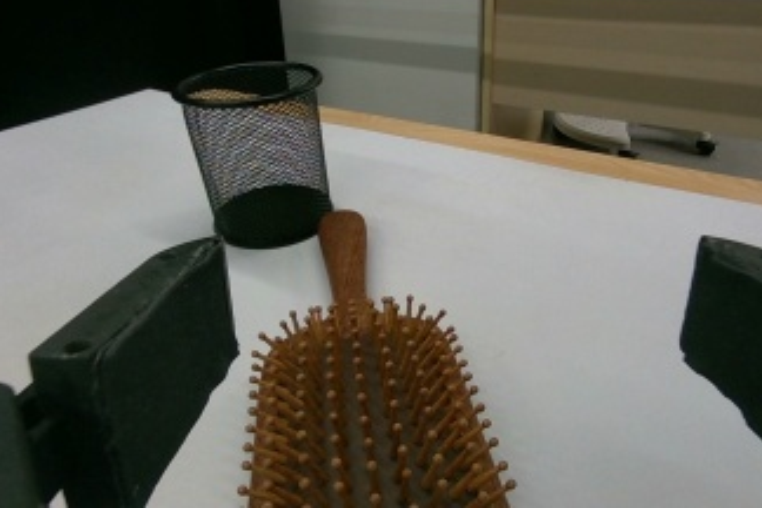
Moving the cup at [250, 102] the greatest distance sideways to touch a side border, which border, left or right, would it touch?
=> Right
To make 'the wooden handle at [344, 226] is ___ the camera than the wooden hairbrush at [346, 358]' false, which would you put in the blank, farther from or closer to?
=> Closer to
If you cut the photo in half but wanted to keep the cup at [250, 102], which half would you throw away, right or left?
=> Right
